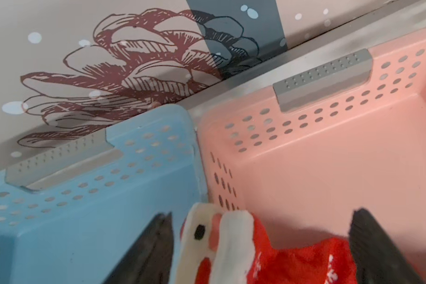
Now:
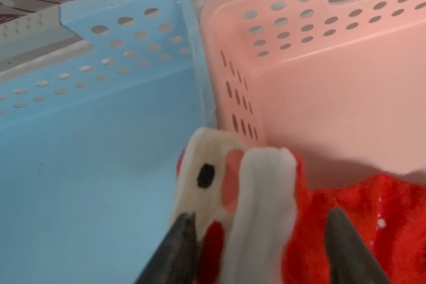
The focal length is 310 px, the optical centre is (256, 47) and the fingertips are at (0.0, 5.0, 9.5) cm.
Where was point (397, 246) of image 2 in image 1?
out of view
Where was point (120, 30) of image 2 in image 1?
[144, 142]
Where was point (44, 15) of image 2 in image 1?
[95, 136]
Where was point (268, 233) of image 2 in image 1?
[238, 264]
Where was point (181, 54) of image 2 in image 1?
[183, 155]
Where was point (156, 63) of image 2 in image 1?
[165, 163]
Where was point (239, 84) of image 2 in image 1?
[225, 174]
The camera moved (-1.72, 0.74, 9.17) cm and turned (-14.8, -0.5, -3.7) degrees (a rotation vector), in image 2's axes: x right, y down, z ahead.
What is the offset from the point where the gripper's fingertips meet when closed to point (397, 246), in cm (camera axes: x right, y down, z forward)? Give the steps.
Match in image 1: out of view, so can't triangulate
Estimated depth ≈ 15.2 cm
Right of the camera ≈ 6.9 cm
Down from the camera ≈ 9.2 cm
From the fingertips = (right, down, depth) - fingertips = (6.9, 9.2, 15.2) - (0.0, 5.0, 9.5) = (6.9, 4.2, 5.7) cm
If I closed now, would that point be between the fingertips? no
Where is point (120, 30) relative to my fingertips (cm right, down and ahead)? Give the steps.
Match in image 1: (144, 142)
Lens distortion: small
Without the rotation = (144, 142) rotated by (14.8, 0.5, 3.7) degrees = (148, 52)
Parallax in x = 148 - 120 = 28 px
Pixels from centre = 148 - 256 = -108 px
Depth = (focal length * move right - pixels from centre * move ahead) / parallax = (310 * (-1.72) - (-108) * 9.17) / 28 = (-533.2 - (-990.36)) / 28 = 457.16 / 28 = 16.3 cm
Right of the camera = (x - centre x) * depth / focal length = (120 - 256) * 16.3 / 310 = -7.2 cm
Down from the camera = (y - centre y) * depth / focal length = (30 - 47) * 16.3 / 310 = -0.9 cm
From the fingertips = (right, down, depth) - fingertips = (-7.2, -0.9, 16.3) - (0.0, 5.0, 9.5) = (-7.2, -5.9, 6.8) cm
If I closed now, would that point be between the fingertips? no
